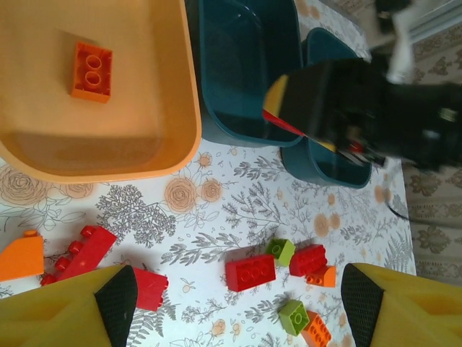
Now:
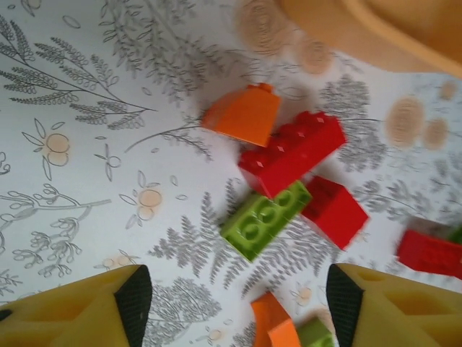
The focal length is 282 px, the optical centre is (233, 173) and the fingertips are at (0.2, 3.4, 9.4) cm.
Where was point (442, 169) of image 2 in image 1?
[231, 209]
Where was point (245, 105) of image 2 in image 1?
[11, 254]
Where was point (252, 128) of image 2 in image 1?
[26, 265]
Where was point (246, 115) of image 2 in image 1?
[15, 260]
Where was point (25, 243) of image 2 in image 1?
out of view
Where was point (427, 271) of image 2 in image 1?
[250, 287]
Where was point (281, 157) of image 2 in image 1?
[63, 273]
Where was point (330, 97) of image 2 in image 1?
[107, 205]
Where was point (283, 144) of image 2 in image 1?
[63, 262]
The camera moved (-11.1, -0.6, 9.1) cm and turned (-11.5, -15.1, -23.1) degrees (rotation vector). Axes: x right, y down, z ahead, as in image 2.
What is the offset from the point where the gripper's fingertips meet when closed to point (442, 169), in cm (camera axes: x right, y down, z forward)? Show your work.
Same point in image 1: (231, 209)
Lens distortion: small
With the camera's turn undone = (231, 209) rotated by (11.5, 15.1, 23.1) degrees = (302, 165)
Disparity in x = 302 - 442 = -140 px
Pixels from centre = 302 - 233 = 69 px
Depth = (focal length · move right - pixels from centre · move ahead) / disparity = (282 · (-11.1) - 69 · 9.1) / (-140) = (-3130.2 - 627.9) / (-140) = -3758.1 / (-140) = 26.8 cm
Right of the camera ≈ 20.1 cm
Down from the camera ≈ -0.4 cm
Offset = (right, down, depth) - fingertips = (20.1, -0.4, 26.8) - (0.2, 3.4, 9.4) = (19.9, -3.8, 17.4) cm
Would closing now pinch that exact spot? no
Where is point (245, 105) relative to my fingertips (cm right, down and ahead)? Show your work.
Same point in image 1: (11, 254)
Lens distortion: small
With the camera's turn undone = (11, 254) rotated by (11.5, 15.1, 23.1) degrees = (112, 124)
Disparity in x = 112 - 245 = -133 px
Pixels from centre = 112 - 233 = -121 px
Depth = (focal length · move right - pixels from centre · move ahead) / disparity = (282 · (-11.1) - (-121) · 9.1) / (-133) = (-3130.2 - (-1101.1)) / (-133) = -2029.1 / (-133) = 15.3 cm
Right of the camera = (x - centre x) · depth / focal length = (245 - 233) · 15.3 / 282 = 0.7 cm
Down from the camera = (y - centre y) · depth / focal length = (105 - 173) · 15.3 / 282 = -3.7 cm
Offset = (right, down, depth) - fingertips = (0.7, -3.7, 15.3) - (0.2, 3.4, 9.4) = (0.5, -7.1, 5.9) cm
Would closing now pinch that exact spot? no
